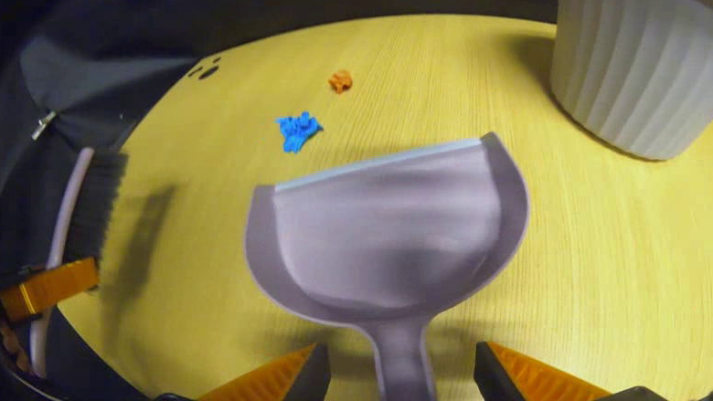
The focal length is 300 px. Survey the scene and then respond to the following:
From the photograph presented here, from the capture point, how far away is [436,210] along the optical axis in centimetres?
19.8

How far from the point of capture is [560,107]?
0.23m

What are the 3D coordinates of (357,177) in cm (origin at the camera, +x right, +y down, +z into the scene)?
(0.1, -2.0, 22.2)

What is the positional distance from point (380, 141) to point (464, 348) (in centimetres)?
20.2

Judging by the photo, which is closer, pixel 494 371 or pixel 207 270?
pixel 494 371

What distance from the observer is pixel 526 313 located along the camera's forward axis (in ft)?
0.49

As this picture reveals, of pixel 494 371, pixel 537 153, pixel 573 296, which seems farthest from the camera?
pixel 537 153

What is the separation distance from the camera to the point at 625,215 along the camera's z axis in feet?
0.52

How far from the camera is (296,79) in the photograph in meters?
0.36

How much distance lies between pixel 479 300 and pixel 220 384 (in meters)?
0.21

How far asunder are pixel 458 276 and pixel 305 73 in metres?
0.35

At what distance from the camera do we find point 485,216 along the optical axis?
185 mm

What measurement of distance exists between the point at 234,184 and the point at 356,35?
332mm

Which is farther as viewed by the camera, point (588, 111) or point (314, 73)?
point (314, 73)

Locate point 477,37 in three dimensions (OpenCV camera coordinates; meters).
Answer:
(0.162, -0.274, 0.336)

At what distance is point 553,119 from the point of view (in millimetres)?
227

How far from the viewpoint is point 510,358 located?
10.3 centimetres
